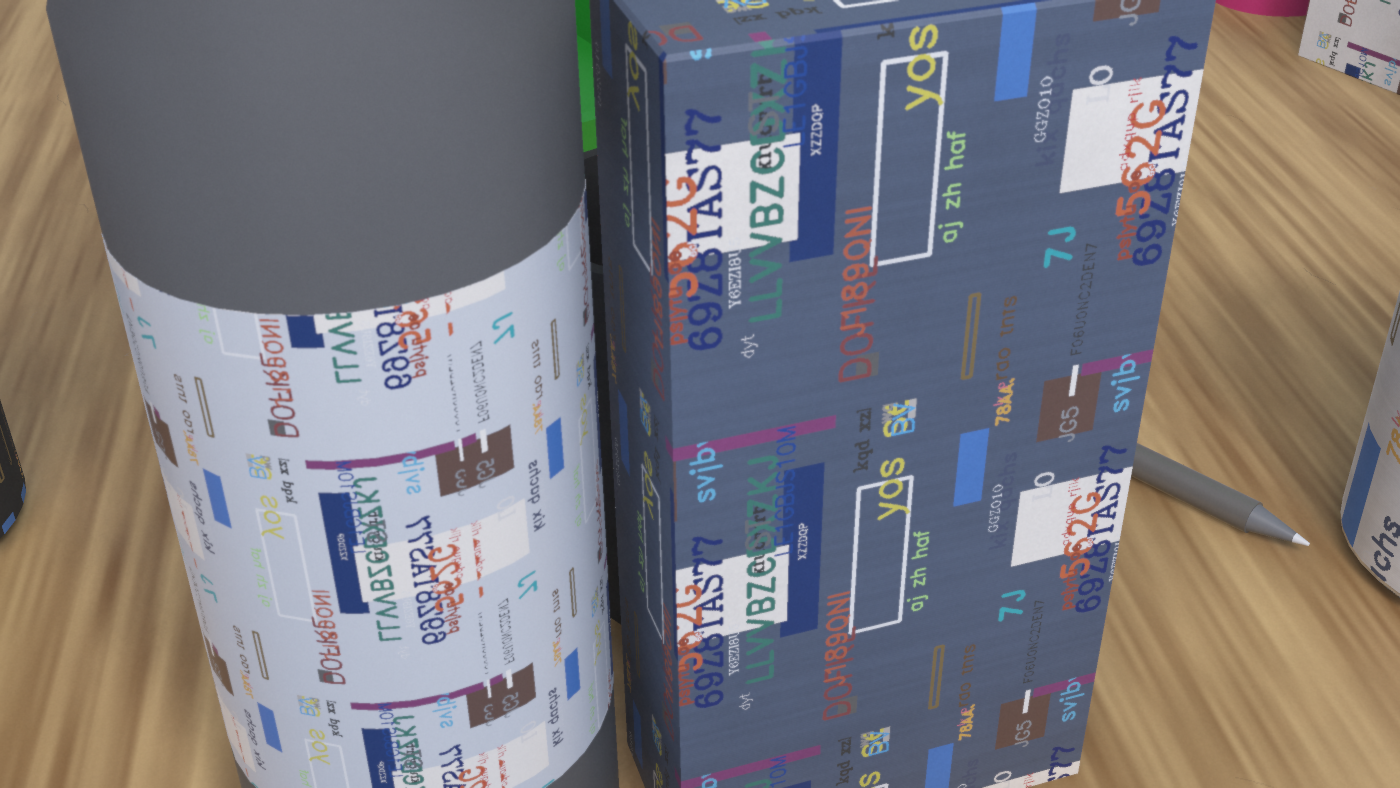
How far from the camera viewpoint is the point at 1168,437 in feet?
1.491

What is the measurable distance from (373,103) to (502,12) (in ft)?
0.073

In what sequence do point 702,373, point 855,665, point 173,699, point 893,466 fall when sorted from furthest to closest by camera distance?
point 173,699 → point 855,665 → point 893,466 → point 702,373

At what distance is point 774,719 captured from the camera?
31.0 cm

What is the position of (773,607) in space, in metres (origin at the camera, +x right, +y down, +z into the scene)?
(0.013, 0.039, 0.294)

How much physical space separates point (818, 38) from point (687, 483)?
0.258ft

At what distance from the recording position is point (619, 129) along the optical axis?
25.9cm

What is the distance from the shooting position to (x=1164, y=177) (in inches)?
10.56

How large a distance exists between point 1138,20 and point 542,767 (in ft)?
0.543

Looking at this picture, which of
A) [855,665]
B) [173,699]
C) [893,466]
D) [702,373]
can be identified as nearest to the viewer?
[702,373]

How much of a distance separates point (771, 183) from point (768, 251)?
1.2cm

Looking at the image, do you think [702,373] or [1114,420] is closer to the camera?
[702,373]

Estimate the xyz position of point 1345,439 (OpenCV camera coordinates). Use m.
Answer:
(0.181, 0.013, 0.453)

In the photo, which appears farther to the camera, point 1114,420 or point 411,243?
point 1114,420

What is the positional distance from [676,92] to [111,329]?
0.332 meters

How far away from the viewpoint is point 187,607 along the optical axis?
40.0 centimetres

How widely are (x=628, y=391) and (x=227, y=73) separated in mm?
104

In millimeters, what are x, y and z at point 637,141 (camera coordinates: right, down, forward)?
(-10, -39, 250)

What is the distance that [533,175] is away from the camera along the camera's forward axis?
235mm

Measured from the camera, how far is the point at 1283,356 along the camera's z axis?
19.21 inches

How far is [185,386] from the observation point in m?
0.242

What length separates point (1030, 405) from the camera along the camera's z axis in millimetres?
287
